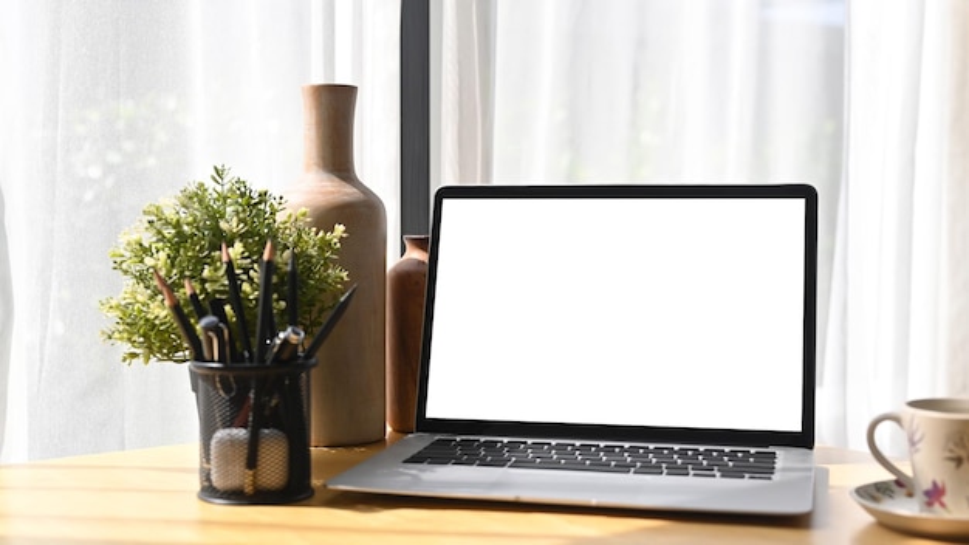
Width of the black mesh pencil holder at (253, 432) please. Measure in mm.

96 mm

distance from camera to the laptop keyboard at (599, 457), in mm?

1421 mm

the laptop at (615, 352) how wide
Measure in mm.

247 mm

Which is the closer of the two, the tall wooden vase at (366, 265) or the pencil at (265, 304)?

the pencil

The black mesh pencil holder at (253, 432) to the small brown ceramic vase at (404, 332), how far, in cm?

28.8 cm

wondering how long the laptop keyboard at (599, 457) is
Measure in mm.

273 mm

